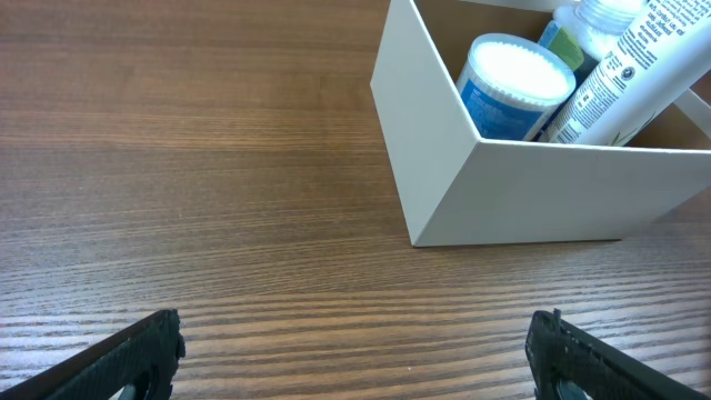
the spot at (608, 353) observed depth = 7 centimetres
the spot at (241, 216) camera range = 24 centimetres
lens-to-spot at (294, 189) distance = 26 centimetres
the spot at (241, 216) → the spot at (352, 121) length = 13 centimetres
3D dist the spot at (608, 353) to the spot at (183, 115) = 31 centimetres
